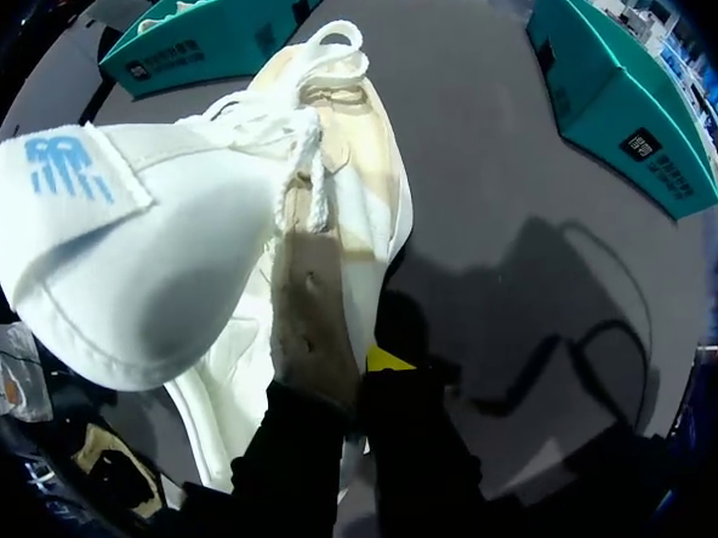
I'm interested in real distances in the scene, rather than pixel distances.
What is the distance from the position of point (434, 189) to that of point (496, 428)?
243 mm

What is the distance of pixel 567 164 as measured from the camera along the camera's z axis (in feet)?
0.691

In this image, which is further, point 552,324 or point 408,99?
point 408,99

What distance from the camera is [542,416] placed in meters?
0.186

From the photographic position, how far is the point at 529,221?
0.687 ft

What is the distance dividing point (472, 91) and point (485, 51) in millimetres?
114

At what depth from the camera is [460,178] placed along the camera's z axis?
220 millimetres

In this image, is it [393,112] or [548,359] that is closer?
[548,359]

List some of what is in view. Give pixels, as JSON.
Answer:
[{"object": "shoe", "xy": [338, 215]}]

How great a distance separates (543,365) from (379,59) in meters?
0.395

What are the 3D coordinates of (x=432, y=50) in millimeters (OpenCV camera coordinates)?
(101, -290, 241)

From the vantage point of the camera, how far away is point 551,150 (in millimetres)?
214

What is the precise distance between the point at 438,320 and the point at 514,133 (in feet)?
0.724

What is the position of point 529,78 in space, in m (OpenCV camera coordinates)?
(0.245, -0.263, 0.226)

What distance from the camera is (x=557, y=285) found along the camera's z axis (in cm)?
20.0

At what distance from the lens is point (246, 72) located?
0.821 ft

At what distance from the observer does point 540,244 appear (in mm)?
206

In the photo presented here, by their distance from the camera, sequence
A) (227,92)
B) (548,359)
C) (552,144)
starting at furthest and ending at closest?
(227,92)
(552,144)
(548,359)
